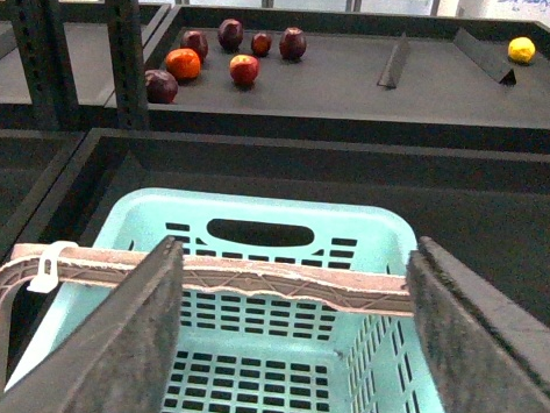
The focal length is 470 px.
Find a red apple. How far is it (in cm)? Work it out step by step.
Position in the image: (243, 65)
Edge pixels: (244, 55), (244, 85)
Span in the image = 85 - 55 = 30 px
Physical span: about 7.8 cm
Depth = focal length * physical span / span in the image = 470 * 7.8 / 30 = 122.2 cm
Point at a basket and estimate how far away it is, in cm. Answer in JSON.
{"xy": [271, 361], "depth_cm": 51.9}
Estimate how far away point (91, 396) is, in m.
0.06
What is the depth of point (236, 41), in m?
1.44
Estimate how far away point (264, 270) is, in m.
0.23
